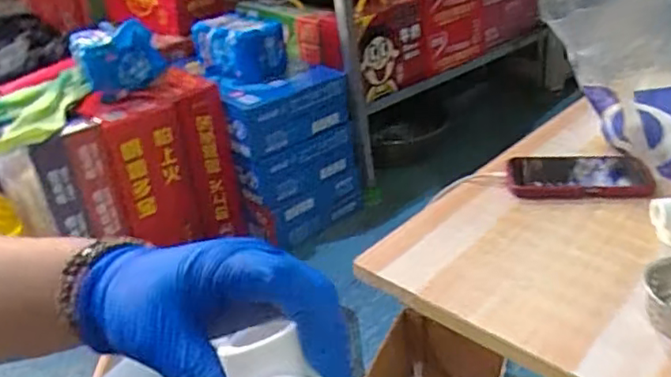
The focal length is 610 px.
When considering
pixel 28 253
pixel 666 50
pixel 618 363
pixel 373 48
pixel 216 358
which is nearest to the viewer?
pixel 216 358

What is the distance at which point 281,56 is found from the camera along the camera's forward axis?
142.8 centimetres

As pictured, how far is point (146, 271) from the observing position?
1.005 ft

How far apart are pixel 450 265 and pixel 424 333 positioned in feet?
1.593

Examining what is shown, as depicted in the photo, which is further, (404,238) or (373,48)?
(373,48)

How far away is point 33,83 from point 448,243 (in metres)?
1.144

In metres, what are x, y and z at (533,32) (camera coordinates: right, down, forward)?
(0.645, -0.511, 1.900)

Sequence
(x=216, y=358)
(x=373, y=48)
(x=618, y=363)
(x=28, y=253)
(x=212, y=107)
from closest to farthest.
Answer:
(x=216, y=358) < (x=28, y=253) < (x=618, y=363) < (x=212, y=107) < (x=373, y=48)

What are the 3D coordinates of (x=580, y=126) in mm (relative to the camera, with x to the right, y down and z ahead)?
(335, -84, 791)

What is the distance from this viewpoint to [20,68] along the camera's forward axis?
1.574 metres

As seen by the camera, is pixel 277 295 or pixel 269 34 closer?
pixel 277 295

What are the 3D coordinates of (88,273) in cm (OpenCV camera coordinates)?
(-11.5, 4.0, 31.8)

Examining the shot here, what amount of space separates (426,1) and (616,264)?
1177mm

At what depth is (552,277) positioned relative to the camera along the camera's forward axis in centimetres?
55.6

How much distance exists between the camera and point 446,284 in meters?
0.563

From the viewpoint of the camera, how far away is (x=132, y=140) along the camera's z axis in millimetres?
1214

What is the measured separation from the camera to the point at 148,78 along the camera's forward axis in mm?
1334

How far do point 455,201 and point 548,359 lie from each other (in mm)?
248

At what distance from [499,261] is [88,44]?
99.9 centimetres

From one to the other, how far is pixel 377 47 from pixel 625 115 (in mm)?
855

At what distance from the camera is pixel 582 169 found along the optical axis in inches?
28.98

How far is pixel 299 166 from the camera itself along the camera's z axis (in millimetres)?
1451

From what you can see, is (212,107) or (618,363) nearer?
(618,363)
